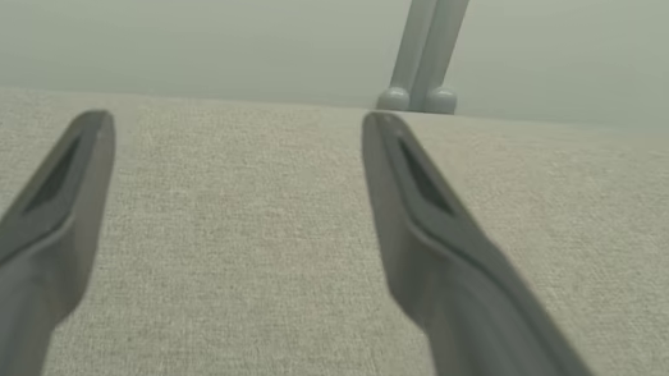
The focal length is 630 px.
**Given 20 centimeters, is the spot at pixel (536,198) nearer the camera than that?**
no

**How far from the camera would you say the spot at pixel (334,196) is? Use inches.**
14.2

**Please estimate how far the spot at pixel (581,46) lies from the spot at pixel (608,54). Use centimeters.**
4.0

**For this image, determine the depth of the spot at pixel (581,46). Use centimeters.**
82.2

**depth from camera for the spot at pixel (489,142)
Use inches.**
18.1

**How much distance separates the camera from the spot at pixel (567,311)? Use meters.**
0.324

